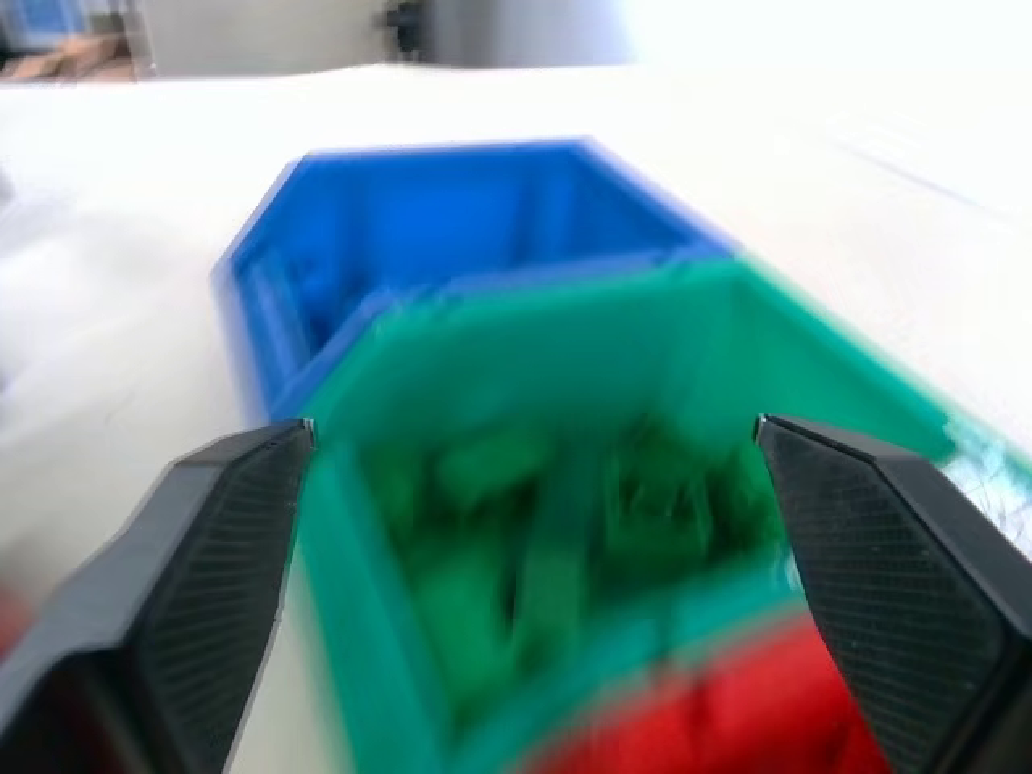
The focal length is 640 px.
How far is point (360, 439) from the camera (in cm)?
19.0
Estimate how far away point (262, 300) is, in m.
0.243
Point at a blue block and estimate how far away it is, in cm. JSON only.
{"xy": [357, 234], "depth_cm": 28.6}
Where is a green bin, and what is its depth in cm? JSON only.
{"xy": [700, 347], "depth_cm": 23.2}
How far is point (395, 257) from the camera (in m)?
0.301
